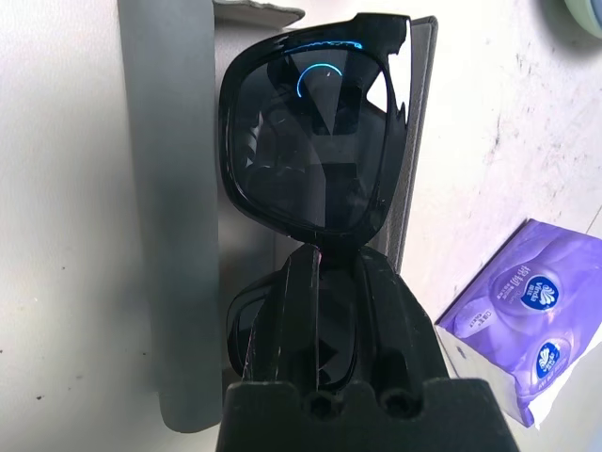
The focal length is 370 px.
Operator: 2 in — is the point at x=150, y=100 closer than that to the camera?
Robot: No.
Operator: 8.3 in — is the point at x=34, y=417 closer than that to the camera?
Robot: Yes.
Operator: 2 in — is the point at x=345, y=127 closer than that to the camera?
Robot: No.
